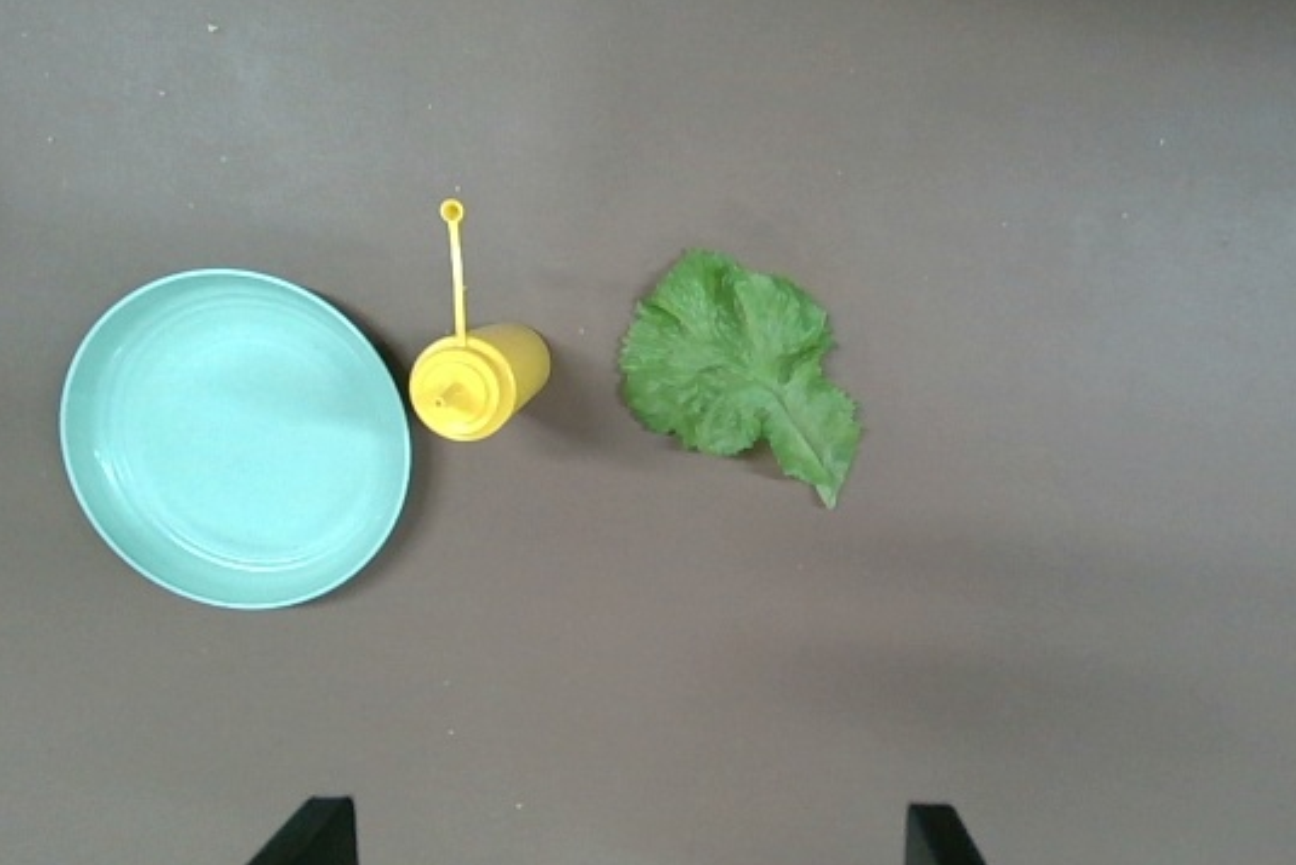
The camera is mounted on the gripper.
For the leaf versus the round mint-green plate at column 236, row 430, the bigger one in real life is the round mint-green plate.
The horizontal direction the round mint-green plate at column 236, row 430 must move in the image to reach the leaf is right.
